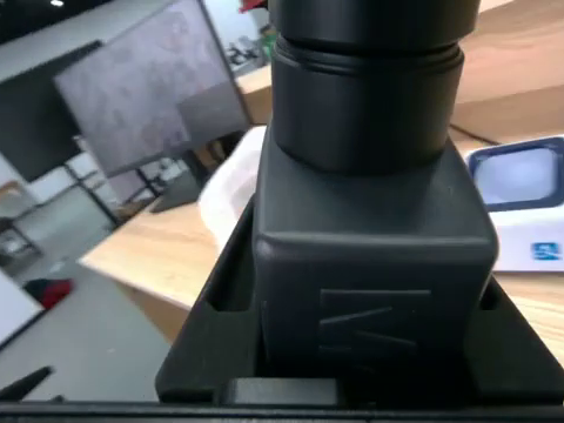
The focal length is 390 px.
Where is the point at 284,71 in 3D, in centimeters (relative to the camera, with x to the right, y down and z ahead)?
(0.1, -2.3, 6.3)

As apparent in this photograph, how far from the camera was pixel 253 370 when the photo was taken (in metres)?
0.069

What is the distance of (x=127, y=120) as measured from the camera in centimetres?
104.9

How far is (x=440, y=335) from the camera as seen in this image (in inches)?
2.56

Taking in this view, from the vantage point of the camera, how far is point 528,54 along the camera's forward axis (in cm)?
54.2

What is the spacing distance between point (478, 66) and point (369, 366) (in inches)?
26.04

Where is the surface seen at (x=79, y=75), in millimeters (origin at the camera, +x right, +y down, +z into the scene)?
(-536, -361, 1069)

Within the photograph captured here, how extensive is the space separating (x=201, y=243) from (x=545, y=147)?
0.562 meters

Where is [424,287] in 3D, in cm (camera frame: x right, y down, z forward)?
(2.2, 1.2, 5.9)

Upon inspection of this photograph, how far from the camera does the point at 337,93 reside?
0.195ft

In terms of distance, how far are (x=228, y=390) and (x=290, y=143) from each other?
0.043 meters

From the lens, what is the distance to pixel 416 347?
0.067 metres

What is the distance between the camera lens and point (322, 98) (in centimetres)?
6.1

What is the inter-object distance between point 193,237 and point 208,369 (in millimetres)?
714

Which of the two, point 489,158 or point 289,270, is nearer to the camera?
point 289,270

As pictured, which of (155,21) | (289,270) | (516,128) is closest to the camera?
(289,270)

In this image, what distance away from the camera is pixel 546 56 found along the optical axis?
526 millimetres

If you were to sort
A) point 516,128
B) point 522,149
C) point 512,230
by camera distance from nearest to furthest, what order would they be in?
point 512,230 < point 522,149 < point 516,128

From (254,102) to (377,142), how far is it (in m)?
0.863

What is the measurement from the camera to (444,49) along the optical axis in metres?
0.059

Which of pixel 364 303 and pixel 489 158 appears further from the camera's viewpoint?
pixel 489 158

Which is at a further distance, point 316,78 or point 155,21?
point 155,21
